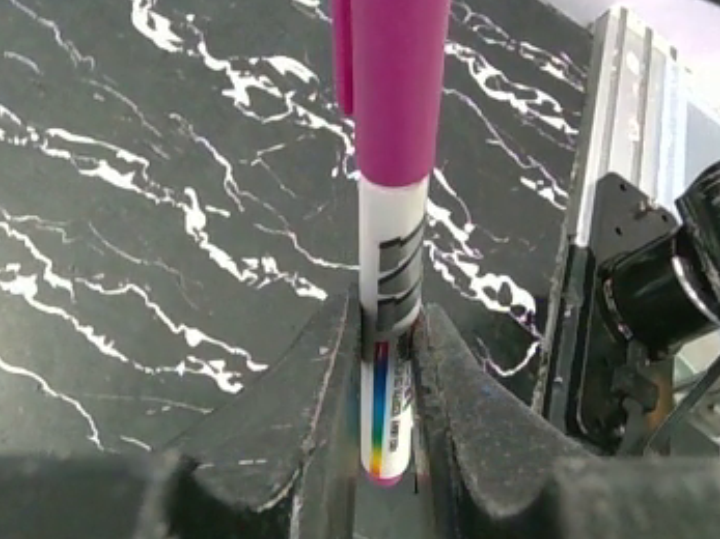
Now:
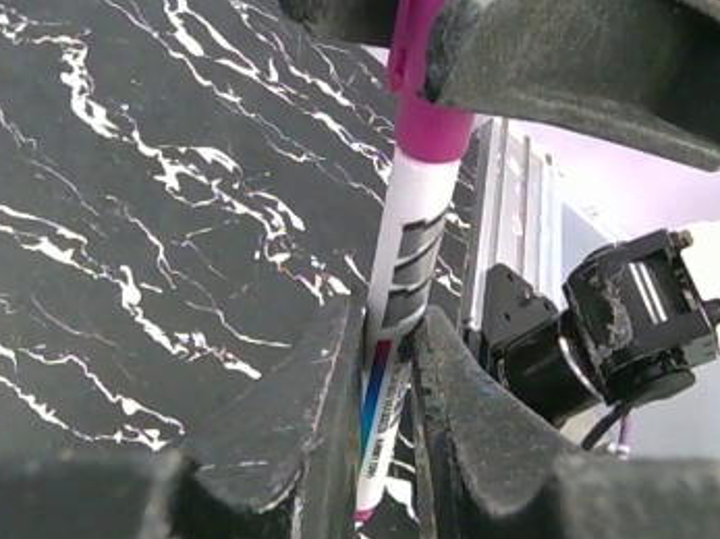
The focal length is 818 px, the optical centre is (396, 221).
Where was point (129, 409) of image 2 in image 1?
[193, 340]
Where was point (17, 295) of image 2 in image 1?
[74, 223]
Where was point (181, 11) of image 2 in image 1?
out of view
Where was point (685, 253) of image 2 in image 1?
out of view
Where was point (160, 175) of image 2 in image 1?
[229, 89]
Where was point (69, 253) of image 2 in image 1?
[129, 177]
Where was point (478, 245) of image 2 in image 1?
[588, 153]
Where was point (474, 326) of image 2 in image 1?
[579, 242]
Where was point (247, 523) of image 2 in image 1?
on the gripper
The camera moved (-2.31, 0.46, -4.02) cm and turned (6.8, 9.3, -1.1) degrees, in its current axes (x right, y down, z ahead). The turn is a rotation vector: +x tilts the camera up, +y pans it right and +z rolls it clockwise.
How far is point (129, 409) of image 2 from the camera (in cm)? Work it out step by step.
In image 1: (193, 340)
Lens distortion: small
Corrected for the turn = (193, 340) rotated by (-6.8, -9.3, 1.1) degrees = (34, 446)
Parallax in x = 34 − 129 = -95 px
Pixels from centre = 34 − 396 = -362 px
Depth = (focal length × move right − pixels from centre × move ahead) ÷ parallax = (818 × (-2.31) − (-362) × (-4.02)) ÷ (-95) = (-1889.58 − 1455.24) ÷ (-95) = -3344.82 ÷ (-95) = 35.2 cm
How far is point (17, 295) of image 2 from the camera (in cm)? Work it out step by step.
In image 1: (74, 223)
Lens distortion: small
Corrected for the turn = (74, 223) rotated by (-6.8, -9.3, 1.1) degrees = (-96, 317)
Parallax in x = -96 − 17 = -113 px
Pixels from centre = -96 − 396 = -492 px
Depth = (focal length × move right − pixels from centre × move ahead) ÷ parallax = (818 × (-2.31) − (-492) × (-4.02)) ÷ (-113) = (-1889.58 − 1977.84) ÷ (-113) = -3867.42 ÷ (-113) = 34.2 cm
